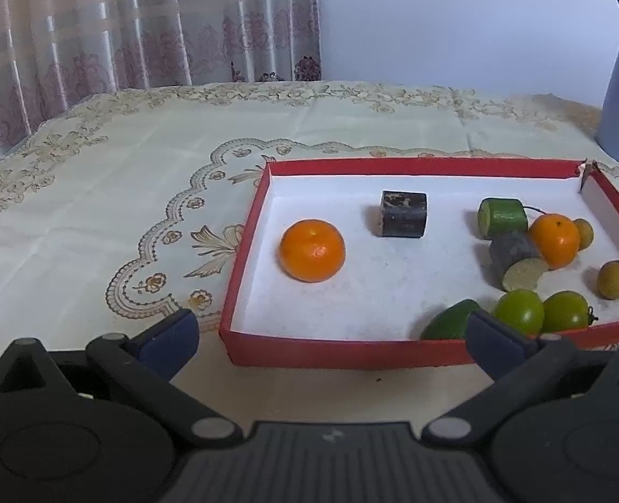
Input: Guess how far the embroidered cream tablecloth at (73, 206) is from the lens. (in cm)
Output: approximately 37.3 cm
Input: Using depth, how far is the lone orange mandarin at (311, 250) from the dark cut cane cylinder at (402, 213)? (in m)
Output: approximately 0.074 m
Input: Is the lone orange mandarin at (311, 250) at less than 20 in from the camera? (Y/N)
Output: Y
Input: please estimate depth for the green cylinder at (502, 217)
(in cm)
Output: approximately 27.7 cm
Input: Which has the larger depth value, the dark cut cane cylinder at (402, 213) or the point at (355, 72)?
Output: the point at (355, 72)
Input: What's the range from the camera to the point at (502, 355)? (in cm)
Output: approximately 10.2 cm
